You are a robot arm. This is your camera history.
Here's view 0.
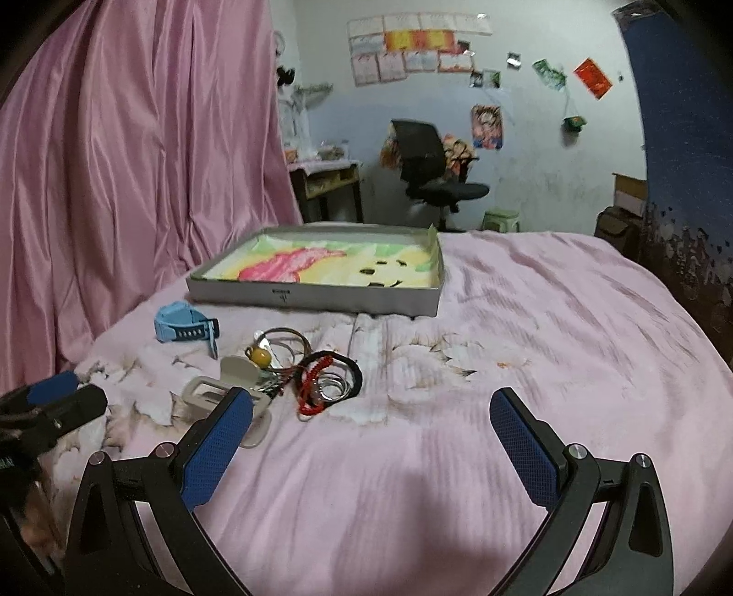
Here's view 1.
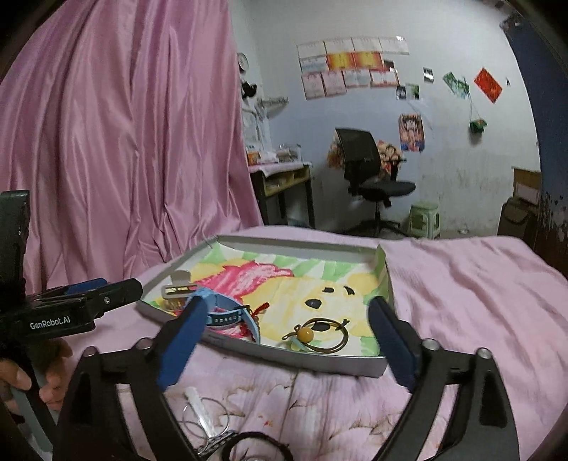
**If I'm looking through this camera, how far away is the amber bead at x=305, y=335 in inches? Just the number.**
8.2

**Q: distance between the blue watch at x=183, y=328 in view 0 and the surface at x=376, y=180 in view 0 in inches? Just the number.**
81.3

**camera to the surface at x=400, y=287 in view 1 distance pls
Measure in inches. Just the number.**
12.0

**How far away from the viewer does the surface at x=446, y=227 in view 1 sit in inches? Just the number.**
68.2

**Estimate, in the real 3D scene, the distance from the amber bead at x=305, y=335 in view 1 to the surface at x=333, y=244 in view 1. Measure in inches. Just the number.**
8.8

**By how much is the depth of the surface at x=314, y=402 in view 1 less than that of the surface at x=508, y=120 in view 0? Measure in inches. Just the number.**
56.4

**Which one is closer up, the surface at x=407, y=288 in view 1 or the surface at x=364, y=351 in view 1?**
surface at x=364, y=351 in view 1

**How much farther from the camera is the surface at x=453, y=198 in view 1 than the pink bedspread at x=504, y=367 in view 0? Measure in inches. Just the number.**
55.5

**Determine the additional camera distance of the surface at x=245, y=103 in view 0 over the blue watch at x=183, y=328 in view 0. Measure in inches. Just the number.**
26.4

